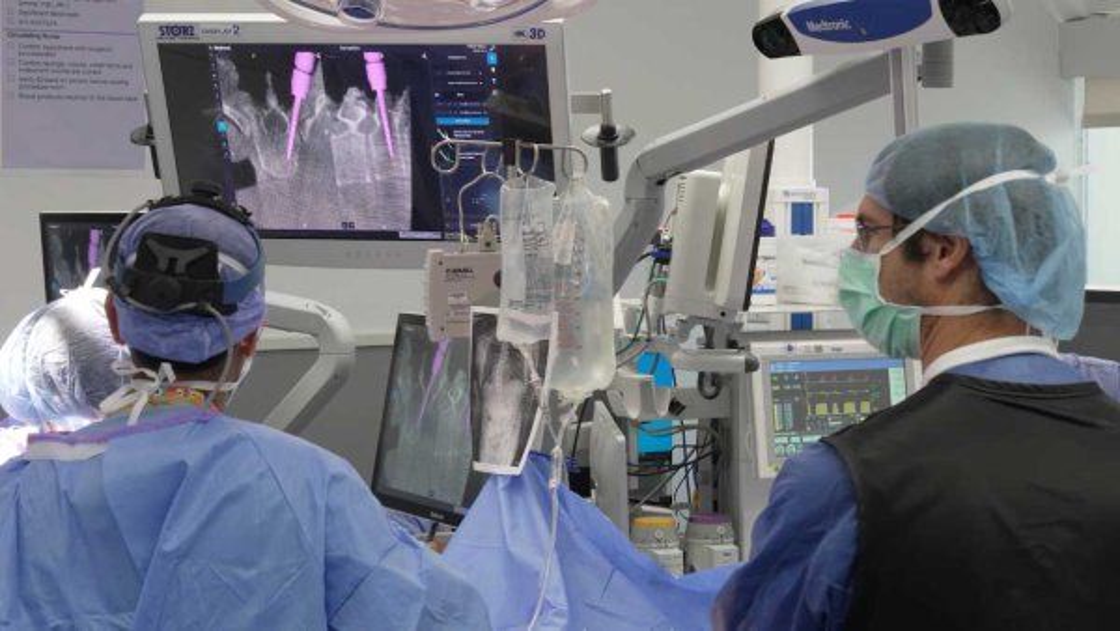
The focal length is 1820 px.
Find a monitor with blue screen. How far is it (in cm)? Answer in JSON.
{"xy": [820, 392], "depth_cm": 345.2}
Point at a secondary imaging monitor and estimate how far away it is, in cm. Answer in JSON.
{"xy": [346, 124], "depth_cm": 299.5}
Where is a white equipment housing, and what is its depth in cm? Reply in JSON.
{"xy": [717, 238], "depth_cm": 322.9}
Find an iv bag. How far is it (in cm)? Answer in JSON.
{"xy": [583, 295], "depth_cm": 269.5}
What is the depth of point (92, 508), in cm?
232.9
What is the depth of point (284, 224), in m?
3.08
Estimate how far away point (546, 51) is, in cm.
288.0
